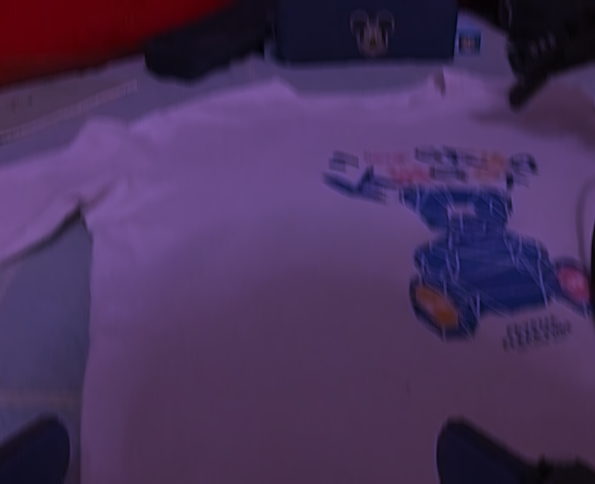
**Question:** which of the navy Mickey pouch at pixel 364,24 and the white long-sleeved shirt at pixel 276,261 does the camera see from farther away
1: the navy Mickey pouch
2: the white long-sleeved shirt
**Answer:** 1

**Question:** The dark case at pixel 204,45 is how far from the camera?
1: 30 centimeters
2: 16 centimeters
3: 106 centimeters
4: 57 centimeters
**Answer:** 4

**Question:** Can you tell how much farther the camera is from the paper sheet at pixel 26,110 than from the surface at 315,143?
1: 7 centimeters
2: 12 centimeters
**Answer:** 2

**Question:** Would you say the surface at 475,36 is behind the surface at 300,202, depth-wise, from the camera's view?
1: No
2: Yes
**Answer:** 2

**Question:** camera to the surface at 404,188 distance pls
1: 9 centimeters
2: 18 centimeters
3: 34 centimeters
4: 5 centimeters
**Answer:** 3

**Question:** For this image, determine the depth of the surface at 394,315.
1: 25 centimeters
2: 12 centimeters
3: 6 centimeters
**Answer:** 1

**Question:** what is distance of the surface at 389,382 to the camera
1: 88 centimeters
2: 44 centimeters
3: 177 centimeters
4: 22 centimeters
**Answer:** 4

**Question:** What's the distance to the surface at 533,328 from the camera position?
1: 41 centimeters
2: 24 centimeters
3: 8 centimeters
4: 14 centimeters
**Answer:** 2

